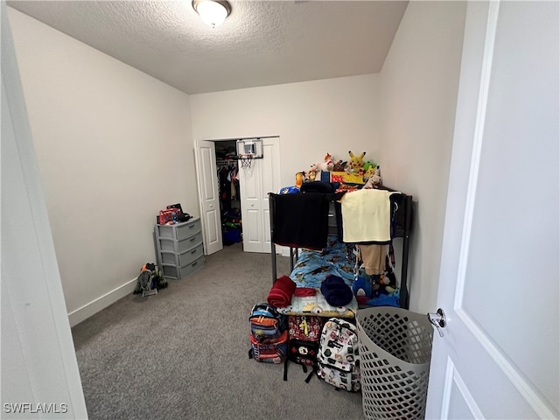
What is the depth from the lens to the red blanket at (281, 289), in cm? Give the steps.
Edge pixels: (287, 275), (276, 307)
Physical size parallel to the image plane ≈ 24.9 cm
Size in the image = √((287 - 276)² + (307 - 275)²) = 34 px
Focal length ≈ 220 px
Distance from the camera = focal length × physical size / size in the image = 220 × 24.9 / 34 = 161.1 cm
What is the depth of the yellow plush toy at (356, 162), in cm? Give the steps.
Edge pixels: (351, 151), (352, 171)
Physical size parallel to the image plane ≈ 27.2 cm
Size in the image = √((352 - 351)² + (171 - 151)²) = 20 px
Distance from the camera = focal length × physical size / size in the image = 220 × 27.2 / 20 = 299.2 cm
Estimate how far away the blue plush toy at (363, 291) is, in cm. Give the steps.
Edge pixels: (362, 275), (362, 305)
Physical size parallel to the image plane ≈ 24.1 cm
Size in the image = 305 - 275 = 30 px
Distance from the camera = focal length × physical size / size in the image = 220 × 24.1 / 30 = 176.7 cm
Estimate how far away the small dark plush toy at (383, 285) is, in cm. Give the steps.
Edge pixels: (371, 285), (396, 281)
Physical size parallel to the image plane ≈ 19.8 cm
Size in the image = √((396 - 371)² + (285 - 281)²) = 25 px
Distance from the camera = focal length × physical size / size in the image = 220 × 19.8 / 25 = 174.2 cm
